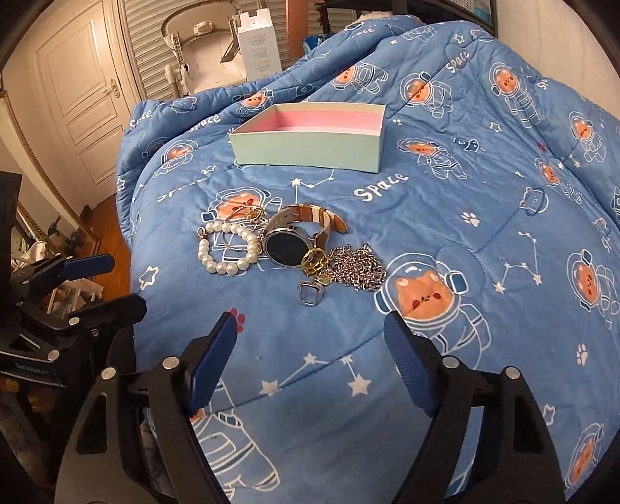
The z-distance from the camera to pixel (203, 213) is 24 centimeters.
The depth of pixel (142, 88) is 97 centimeters.
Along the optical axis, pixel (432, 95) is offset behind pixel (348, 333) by 18 centimeters.
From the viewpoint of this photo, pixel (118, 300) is 10 centimeters away.
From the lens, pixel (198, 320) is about 16 centimeters away.
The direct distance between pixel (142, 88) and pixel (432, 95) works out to 162 centimeters.
